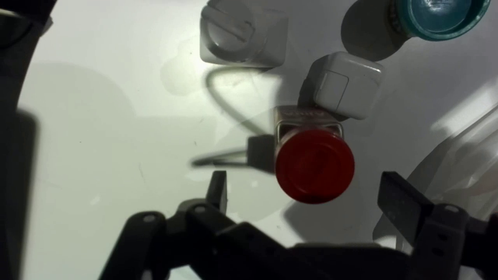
From the small white block-like adapter at pixel (x=351, y=85), how far is the surface at (x=64, y=123) in cm? A rough figure will do. Write numbers in words.
Answer: Twenty-six centimetres.
Estimate the distance from the camera to the small white block-like adapter at pixel (x=351, y=85). In cm, please. A rough figure will do. Write numbers in words.
Answer: Twenty-two centimetres.
Let me check the distance from the surface at (x=320, y=218) to the red cap at pixel (x=315, y=165). In cm, please. A rough figure will do. Write numbers in words.
Answer: Fourteen centimetres.
What's the camera depth reading for the red cap at pixel (x=315, y=165) in cm? A rough figure will do. Write numbers in words.
Answer: Sixteen centimetres.
From the camera's point of view, is the surface at (x=151, y=100) or the surface at (x=372, y=65) farther away?
Answer: The surface at (x=151, y=100).
The surface at (x=230, y=196) is how far from the camera in cm? A rough figure will do. Write numbers in words.
Answer: Twenty-eight centimetres.
Distance of the surface at (x=158, y=202) from the lens in cm? A rough figure will do. Write numbers in words.
Answer: Twenty-nine centimetres.
